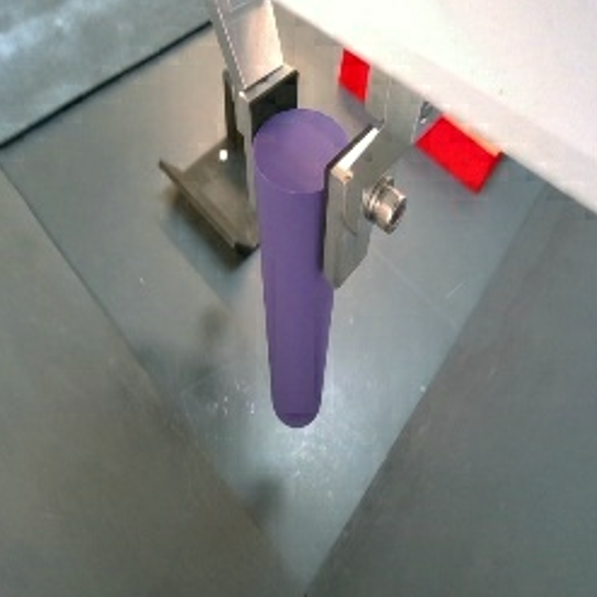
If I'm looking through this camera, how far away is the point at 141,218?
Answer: approximately 16 in
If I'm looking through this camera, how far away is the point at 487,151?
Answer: approximately 18 in
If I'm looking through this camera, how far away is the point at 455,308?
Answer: approximately 16 in
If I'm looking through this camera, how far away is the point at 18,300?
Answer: approximately 12 in
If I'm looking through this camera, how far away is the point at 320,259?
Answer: approximately 6 in
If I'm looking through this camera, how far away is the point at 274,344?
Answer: approximately 7 in
